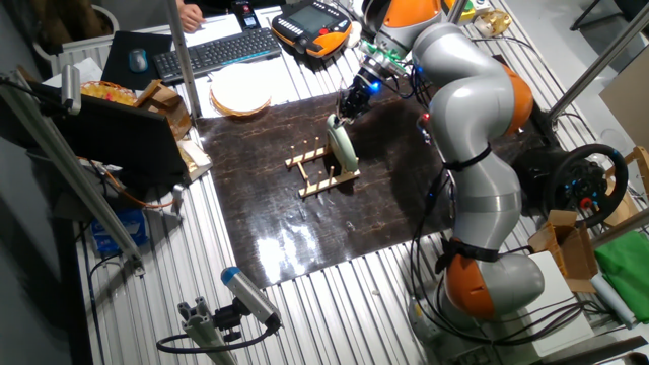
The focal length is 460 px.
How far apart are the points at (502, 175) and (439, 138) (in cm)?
14.8
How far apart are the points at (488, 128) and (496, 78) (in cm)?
10.6
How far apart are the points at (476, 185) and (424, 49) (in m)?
0.345
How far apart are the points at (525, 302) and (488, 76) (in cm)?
48.0
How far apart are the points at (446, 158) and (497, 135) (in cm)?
11.4
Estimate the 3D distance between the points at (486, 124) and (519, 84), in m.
0.120
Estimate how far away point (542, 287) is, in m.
0.996
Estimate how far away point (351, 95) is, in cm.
129.2
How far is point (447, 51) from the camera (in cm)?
103.6
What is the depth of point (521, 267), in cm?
99.0
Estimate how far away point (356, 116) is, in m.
1.343
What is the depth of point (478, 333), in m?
1.140
